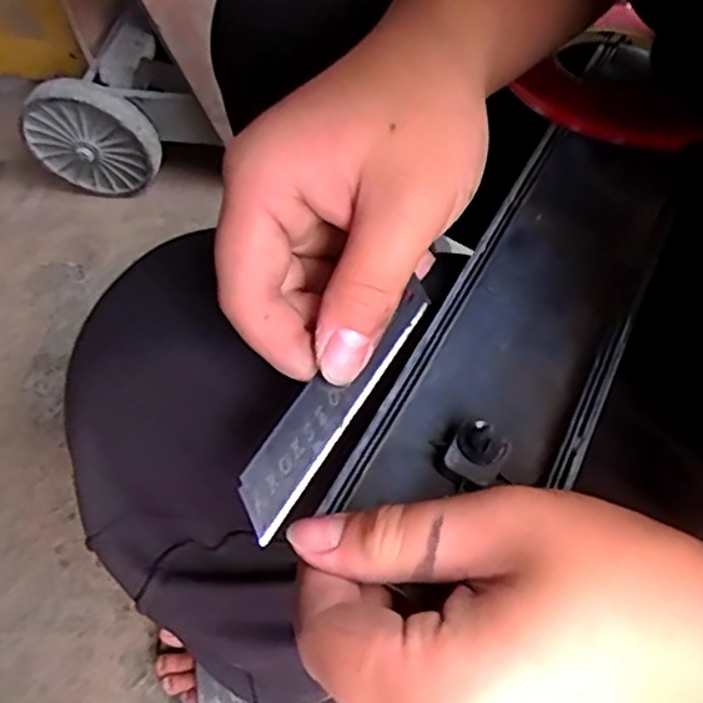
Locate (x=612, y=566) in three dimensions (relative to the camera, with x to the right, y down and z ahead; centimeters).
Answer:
(6.5, 5.4, 17.6)

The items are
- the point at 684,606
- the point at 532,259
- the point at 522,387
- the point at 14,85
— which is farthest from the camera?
the point at 14,85

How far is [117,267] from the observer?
1.078 m

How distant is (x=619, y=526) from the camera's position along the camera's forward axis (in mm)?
186

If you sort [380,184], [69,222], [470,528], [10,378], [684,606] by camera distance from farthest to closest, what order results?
[69,222], [10,378], [380,184], [470,528], [684,606]

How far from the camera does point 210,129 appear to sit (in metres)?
1.055

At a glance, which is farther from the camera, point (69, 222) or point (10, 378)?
point (69, 222)

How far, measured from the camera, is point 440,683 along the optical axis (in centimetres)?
16.1

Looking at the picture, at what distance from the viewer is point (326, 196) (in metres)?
0.221

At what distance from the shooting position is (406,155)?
0.214m

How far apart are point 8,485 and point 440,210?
33.12 inches

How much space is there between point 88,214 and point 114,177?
0.075 meters

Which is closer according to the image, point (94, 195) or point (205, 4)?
point (205, 4)

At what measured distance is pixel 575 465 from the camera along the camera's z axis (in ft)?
0.787

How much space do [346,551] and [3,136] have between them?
4.560 ft

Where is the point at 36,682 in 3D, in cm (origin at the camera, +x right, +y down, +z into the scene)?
(-32.2, 34.0, 77.0)

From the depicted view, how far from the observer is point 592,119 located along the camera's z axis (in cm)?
34.2

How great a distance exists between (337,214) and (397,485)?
0.092 m

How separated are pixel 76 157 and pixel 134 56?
17.7 cm

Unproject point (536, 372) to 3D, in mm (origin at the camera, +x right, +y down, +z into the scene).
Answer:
(73, 8, 273)

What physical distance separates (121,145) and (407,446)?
0.944 m

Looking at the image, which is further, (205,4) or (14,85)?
(14,85)

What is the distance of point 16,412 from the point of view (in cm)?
97.4
